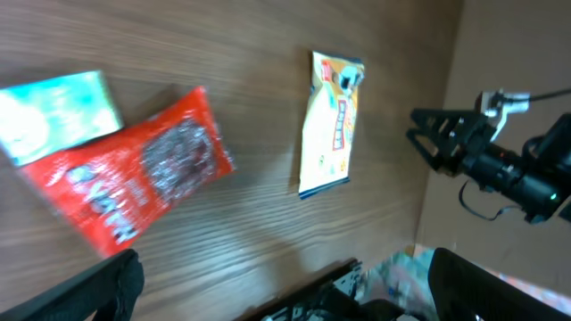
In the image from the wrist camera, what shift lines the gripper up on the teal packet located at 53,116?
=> 17.6 centimeters left and 0.7 centimeters up
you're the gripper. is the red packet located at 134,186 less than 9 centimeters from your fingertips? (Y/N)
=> N
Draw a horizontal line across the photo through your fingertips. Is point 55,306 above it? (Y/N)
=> N
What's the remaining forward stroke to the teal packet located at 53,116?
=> 13.8 centimeters
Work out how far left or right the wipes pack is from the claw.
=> 7.2 centimeters right
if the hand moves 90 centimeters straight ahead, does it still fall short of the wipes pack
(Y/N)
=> N
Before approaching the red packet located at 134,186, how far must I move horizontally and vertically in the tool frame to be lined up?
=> 13.8 centimeters left and 6.4 centimeters down
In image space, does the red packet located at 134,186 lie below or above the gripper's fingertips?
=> above
